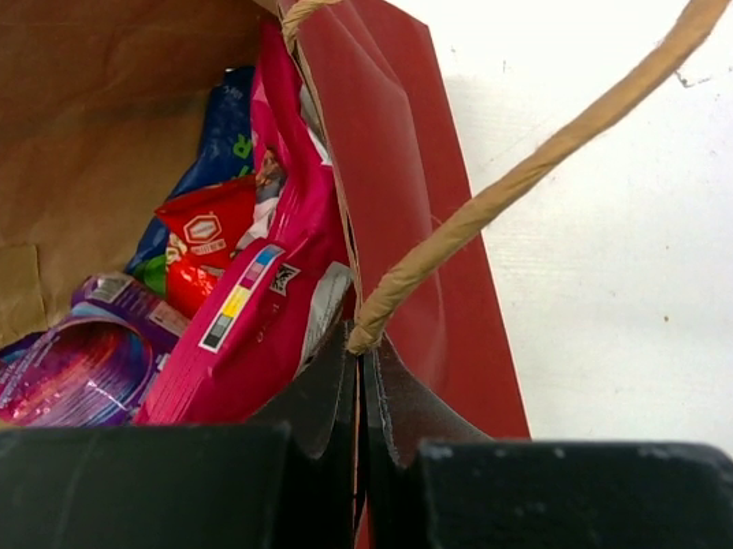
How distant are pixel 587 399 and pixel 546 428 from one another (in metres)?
0.037

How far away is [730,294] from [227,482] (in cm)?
45.8

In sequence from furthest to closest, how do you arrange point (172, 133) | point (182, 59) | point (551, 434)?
point (551, 434), point (172, 133), point (182, 59)

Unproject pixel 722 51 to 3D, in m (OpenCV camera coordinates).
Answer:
(0.276, -0.173, 0.411)

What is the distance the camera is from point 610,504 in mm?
31

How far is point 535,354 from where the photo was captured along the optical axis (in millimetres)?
402

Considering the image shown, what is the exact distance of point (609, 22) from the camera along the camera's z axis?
0.420m

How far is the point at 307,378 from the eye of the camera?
101 millimetres

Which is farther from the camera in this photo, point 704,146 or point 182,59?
point 704,146

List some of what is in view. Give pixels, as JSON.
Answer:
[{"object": "pink-and-white packet", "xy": [274, 305]}]

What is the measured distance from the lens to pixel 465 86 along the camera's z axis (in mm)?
423

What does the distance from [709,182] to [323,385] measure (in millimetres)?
416

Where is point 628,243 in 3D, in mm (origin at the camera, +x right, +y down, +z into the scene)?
(197, -23, 404)

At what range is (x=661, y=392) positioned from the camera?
39.3cm

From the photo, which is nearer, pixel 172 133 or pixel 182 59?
pixel 182 59

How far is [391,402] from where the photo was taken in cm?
9.0

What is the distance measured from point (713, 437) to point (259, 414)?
1.364 ft

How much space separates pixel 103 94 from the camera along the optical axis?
0.888ft
